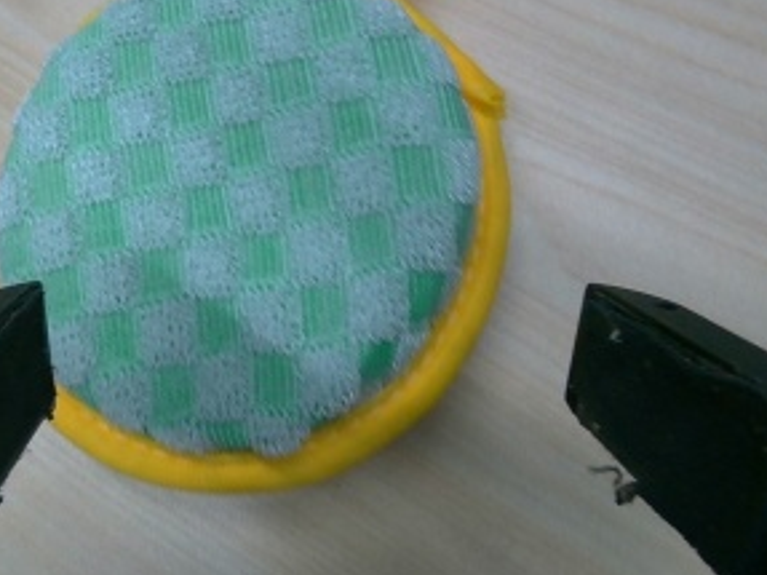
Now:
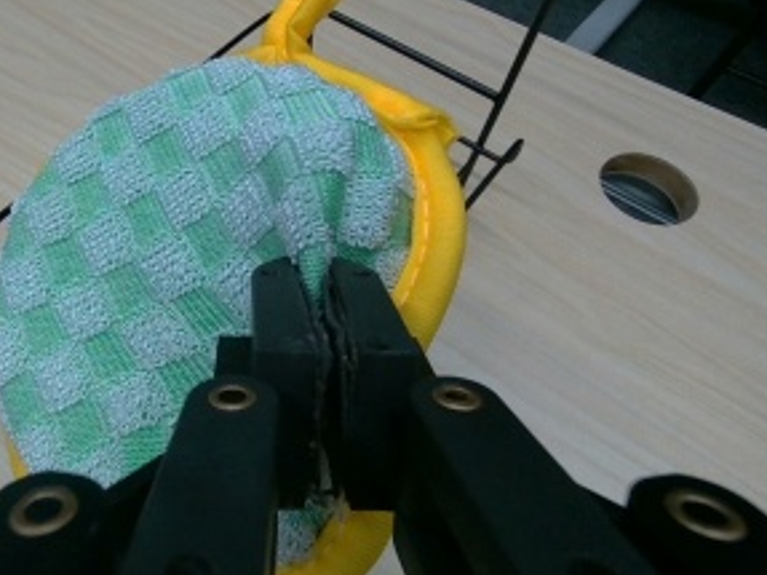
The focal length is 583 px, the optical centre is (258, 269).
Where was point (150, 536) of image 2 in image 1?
on the gripper
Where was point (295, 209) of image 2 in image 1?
moved
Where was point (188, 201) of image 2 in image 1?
moved
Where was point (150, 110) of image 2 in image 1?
moved
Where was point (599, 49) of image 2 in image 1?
out of view
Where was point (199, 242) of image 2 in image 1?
moved
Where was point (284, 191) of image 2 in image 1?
moved
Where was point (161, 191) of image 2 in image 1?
moved
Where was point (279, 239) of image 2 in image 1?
moved
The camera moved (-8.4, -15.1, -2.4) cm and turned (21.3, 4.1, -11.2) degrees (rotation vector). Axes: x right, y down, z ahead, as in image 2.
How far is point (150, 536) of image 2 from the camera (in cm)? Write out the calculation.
Same point in image 1: it moves with the camera, so can't triangulate
Depth ≈ 5.1 cm
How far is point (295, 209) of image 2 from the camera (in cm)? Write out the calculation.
Same point in image 1: it moved, so can't triangulate
Depth ≈ 11.1 cm
